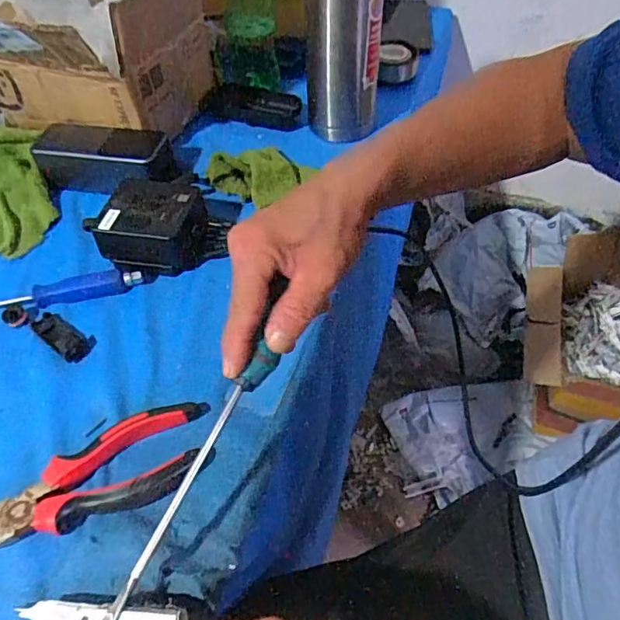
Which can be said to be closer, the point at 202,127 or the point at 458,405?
the point at 202,127

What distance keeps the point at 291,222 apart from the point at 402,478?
77.2 centimetres

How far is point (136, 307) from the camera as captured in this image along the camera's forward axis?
1.475ft

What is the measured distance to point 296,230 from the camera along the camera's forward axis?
1.012 feet

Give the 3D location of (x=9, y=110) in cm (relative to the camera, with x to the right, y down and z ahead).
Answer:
(-33.2, -22.1, 59.1)

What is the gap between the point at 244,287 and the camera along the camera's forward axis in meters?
0.30

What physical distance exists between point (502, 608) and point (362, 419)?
2.118ft

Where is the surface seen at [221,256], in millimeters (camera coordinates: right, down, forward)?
(-81, -49, 483)

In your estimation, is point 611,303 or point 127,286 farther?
point 611,303

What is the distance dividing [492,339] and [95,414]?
0.85 meters

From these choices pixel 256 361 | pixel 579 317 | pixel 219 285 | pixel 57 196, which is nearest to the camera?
pixel 256 361

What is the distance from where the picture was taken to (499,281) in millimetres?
1047

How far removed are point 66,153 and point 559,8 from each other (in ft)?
2.35

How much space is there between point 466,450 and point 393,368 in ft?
0.68

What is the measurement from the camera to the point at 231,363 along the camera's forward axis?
12.21 inches

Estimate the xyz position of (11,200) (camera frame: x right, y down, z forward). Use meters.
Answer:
(-0.296, -0.109, 0.529)

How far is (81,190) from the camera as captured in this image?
55.8cm

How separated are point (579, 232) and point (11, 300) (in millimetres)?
980

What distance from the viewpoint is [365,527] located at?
93.2 centimetres

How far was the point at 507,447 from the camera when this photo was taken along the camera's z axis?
0.98 meters

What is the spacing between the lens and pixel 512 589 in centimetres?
40.1

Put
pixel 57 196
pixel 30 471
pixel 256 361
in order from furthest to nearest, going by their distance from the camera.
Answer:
pixel 57 196, pixel 30 471, pixel 256 361

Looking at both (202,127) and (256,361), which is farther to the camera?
(202,127)
